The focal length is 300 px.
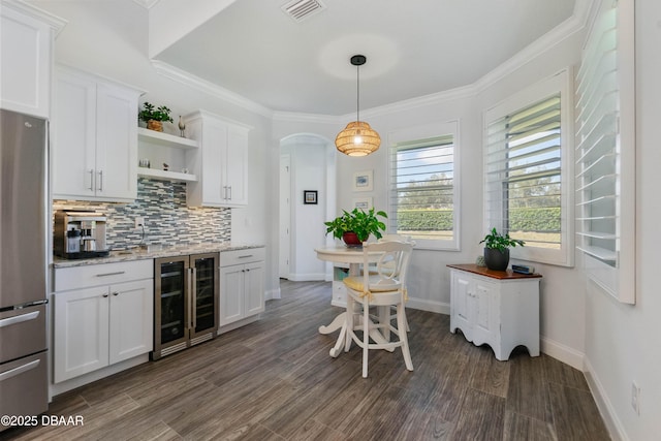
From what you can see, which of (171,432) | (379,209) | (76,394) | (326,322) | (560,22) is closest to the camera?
(171,432)

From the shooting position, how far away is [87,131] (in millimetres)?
2281

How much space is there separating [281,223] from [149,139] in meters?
3.34

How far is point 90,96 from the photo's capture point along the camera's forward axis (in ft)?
7.48

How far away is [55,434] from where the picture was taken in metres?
1.64

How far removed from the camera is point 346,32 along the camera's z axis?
2623mm

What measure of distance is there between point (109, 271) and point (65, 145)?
99cm

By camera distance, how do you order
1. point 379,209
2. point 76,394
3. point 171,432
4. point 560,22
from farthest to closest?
point 379,209 > point 560,22 > point 76,394 > point 171,432

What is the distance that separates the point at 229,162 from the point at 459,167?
279 centimetres

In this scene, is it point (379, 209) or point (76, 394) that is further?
point (379, 209)

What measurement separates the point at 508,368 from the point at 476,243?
4.95 ft

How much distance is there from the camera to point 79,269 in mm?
2014

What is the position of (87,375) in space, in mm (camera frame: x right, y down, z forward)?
(-1739, 1108, 2117)

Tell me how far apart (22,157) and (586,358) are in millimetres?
3970

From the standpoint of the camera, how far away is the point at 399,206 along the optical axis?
4.21 meters

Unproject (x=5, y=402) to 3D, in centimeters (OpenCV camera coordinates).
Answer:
(-172, 97, 157)

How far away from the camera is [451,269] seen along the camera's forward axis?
124 inches

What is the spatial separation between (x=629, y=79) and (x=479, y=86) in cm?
229

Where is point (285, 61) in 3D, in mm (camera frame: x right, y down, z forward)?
(-474, -1676, 3121)

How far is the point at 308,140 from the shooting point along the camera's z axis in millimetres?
5742

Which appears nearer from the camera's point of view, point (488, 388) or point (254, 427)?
point (254, 427)

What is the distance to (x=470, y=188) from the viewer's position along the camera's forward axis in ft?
11.9

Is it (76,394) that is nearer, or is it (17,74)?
(17,74)
